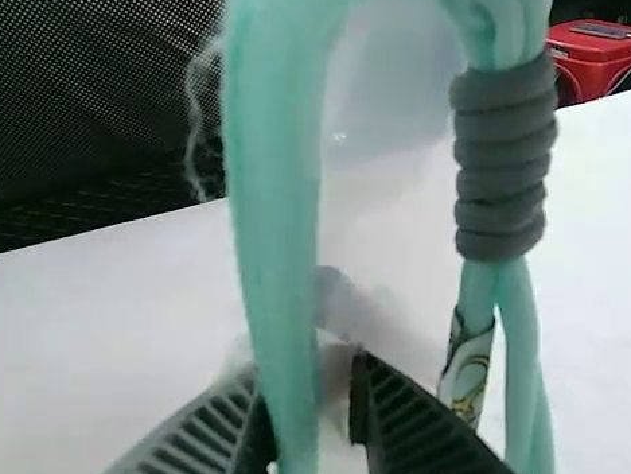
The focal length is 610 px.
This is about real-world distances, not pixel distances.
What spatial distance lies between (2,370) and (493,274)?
0.766 ft

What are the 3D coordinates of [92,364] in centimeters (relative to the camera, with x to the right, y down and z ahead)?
(-9.9, 5.6, 27.1)

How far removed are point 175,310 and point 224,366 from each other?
43 mm

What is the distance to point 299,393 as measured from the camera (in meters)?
0.12

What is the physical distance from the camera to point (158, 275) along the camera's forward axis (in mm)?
310

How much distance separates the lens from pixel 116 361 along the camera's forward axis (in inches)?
10.70

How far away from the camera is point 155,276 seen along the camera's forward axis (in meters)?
0.31

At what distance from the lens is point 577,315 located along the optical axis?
0.932ft

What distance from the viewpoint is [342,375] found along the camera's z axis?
12.9cm

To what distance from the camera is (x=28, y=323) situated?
28.9cm

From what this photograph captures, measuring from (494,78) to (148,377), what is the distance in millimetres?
209

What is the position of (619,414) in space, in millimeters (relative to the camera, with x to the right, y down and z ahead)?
(121, 70, 246)

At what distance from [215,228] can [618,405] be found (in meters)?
0.21

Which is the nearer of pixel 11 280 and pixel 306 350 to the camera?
pixel 306 350

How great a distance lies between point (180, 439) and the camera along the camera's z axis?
0.323 feet

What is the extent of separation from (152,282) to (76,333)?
43 mm

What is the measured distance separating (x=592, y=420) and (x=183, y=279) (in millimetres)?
194

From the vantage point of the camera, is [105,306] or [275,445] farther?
[105,306]

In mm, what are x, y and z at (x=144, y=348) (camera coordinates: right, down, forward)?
(-77, 50, 276)

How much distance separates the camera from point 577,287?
0.30 m

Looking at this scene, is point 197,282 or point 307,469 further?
point 197,282
